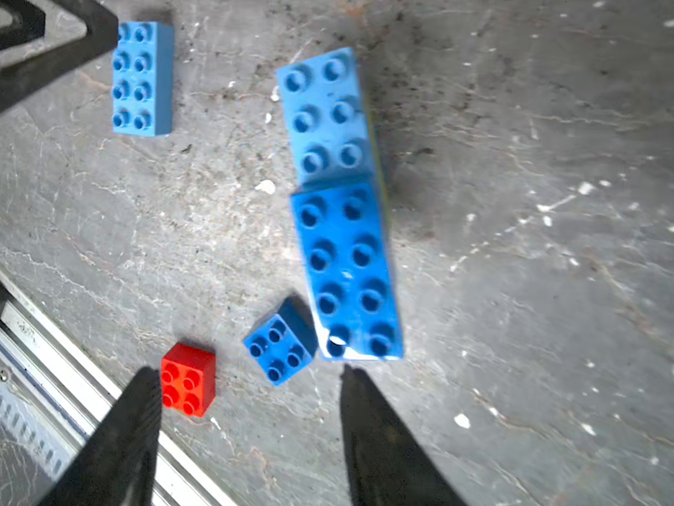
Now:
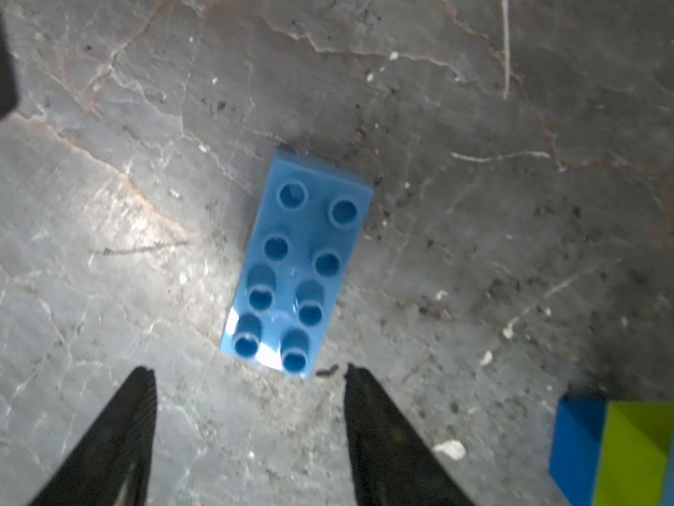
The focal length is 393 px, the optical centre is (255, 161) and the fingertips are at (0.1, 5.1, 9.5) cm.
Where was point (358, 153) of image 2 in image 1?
[170, 15]
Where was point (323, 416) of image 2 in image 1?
[192, 180]
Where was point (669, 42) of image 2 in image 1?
out of view
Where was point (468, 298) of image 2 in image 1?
[246, 81]
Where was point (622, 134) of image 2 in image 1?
out of view
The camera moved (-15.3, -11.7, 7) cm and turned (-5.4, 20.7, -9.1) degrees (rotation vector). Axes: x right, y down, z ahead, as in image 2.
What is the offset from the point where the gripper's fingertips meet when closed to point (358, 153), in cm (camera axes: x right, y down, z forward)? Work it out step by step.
In image 1: (170, 15)
Lens distortion: small
Without the rotation = (170, 15) rotated by (5.4, -20.7, 9.1) degrees = (28, -83)
Parallax in x = 28 - 358 = -330 px
Pixels from centre = 28 - 255 = -227 px
Depth = (focal length * move right - pixels from centre * move ahead) / parallax = (393 * (-15.3) - (-227) * 7) / (-330) = (-6012.9 - (-1589)) / (-330) = -4423.9 / (-330) = 13.4 cm
Right of the camera = (x - centre x) * depth / focal length = (358 - 255) * 13.4 / 393 = 3.5 cm
Down from the camera = (y - centre y) * depth / focal length = (153 - 161) * 13.4 / 393 = -0.3 cm
Offset = (right, down, depth) - fingertips = (3.5, -0.3, 13.4) - (0.1, 5.1, 9.5) = (3.4, -5.4, 3.9) cm
Would closing now pinch that exact spot? no
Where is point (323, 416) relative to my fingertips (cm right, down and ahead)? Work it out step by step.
In image 1: (192, 180)
Lens distortion: small
Without the rotation = (192, 180) rotated by (5.4, -20.7, 9.1) degrees = (31, 119)
Parallax in y = 119 - 416 = -297 px
Pixels from centre = 119 - 161 = -42 px
Depth = (focal length * move down - pixels from centre * move ahead) / parallax = (393 * (-11.7) - (-42) * 7) / (-297) = (-4598.1 - (-294)) / (-297) = -4304.1 / (-297) = 14.5 cm
Right of the camera: about 2.5 cm
Down from the camera: about 8.8 cm
Offset = (right, down, depth) - fingertips = (2.5, 8.8, 14.5) - (0.1, 5.1, 9.5) = (2.4, 3.7, 5.0) cm
Would closing now pinch that exact spot? no
